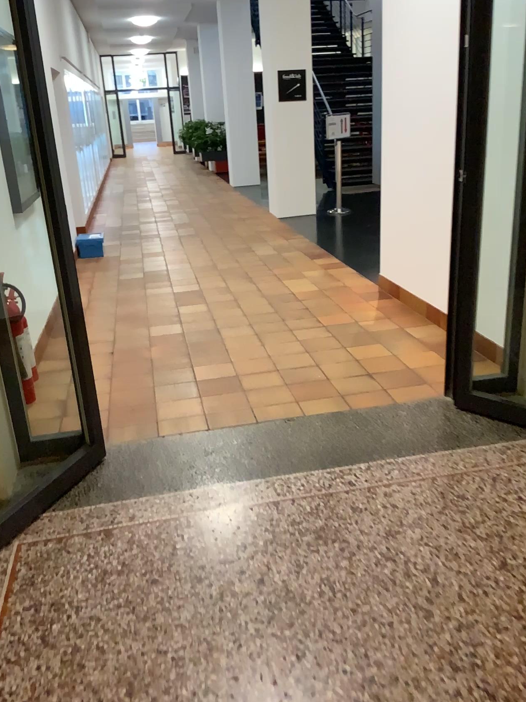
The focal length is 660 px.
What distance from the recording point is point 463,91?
2.87 metres

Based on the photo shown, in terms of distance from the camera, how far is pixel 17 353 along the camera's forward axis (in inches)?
119

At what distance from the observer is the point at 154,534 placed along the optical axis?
2529mm

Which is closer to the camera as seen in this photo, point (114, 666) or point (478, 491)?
point (114, 666)

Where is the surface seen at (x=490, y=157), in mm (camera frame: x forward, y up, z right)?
(3181, 935, 1101)

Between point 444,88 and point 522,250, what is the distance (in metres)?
1.52

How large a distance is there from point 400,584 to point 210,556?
0.67 m

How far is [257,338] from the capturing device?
458 centimetres

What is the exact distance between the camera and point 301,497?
2722 mm

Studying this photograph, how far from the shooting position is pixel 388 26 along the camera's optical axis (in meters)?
4.80

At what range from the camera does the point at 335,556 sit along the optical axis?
2.35 metres

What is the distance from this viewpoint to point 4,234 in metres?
4.08

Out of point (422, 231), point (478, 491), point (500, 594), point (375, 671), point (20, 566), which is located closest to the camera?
point (375, 671)

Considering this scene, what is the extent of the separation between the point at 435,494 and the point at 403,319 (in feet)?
7.43

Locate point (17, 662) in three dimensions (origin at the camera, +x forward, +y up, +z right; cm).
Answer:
(198, -92, -72)

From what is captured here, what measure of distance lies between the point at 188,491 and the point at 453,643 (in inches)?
49.5

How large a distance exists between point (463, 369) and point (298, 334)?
1.53 m

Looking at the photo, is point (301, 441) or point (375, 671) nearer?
point (375, 671)

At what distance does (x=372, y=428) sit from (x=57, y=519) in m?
1.51

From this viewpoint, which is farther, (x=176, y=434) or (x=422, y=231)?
(x=422, y=231)

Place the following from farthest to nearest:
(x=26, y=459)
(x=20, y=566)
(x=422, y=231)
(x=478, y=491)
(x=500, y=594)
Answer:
(x=422, y=231) > (x=26, y=459) > (x=478, y=491) > (x=20, y=566) > (x=500, y=594)

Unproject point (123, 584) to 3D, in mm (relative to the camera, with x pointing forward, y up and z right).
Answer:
(2269, -792, -474)

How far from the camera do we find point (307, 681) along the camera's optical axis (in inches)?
73.0
